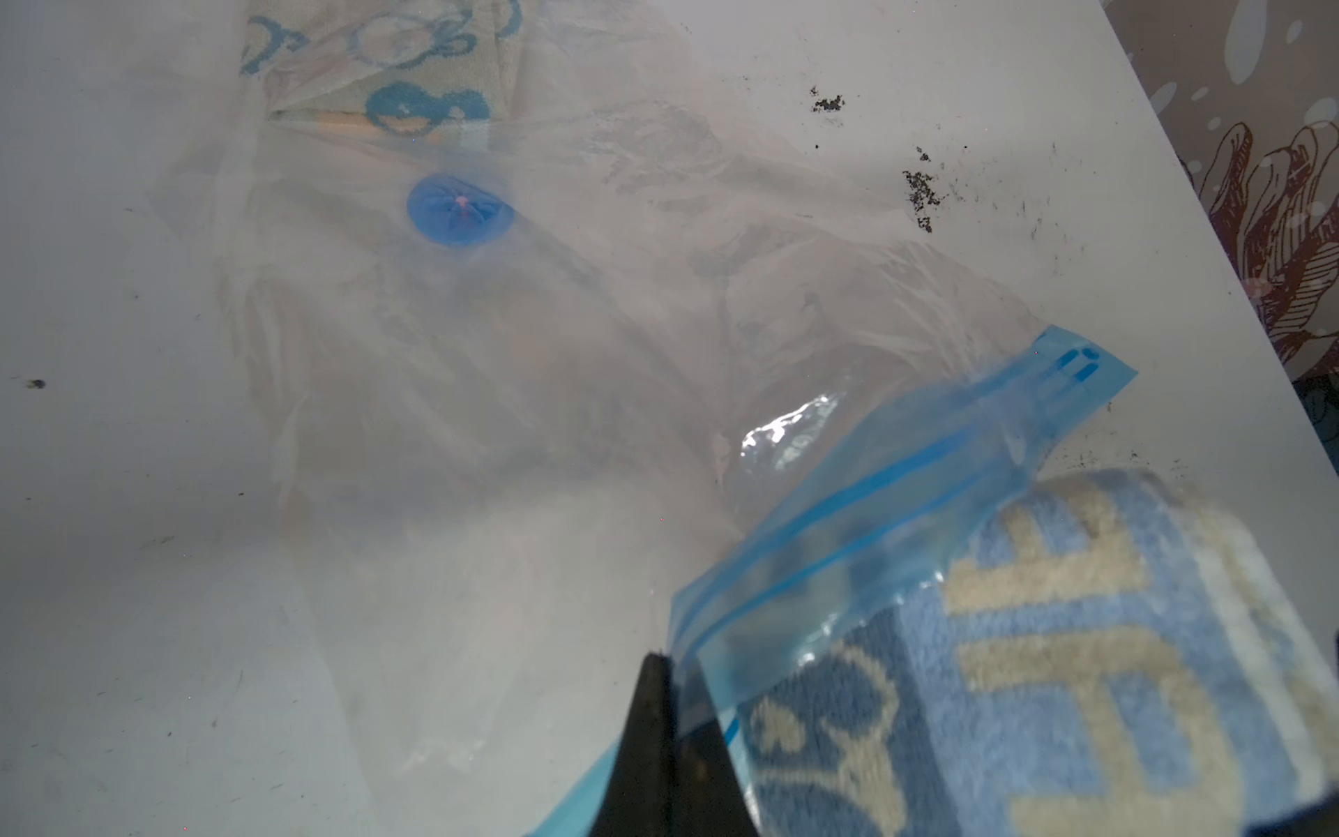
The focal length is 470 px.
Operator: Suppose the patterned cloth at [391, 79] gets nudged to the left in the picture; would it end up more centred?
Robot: no
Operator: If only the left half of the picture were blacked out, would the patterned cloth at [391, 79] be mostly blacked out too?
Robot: yes
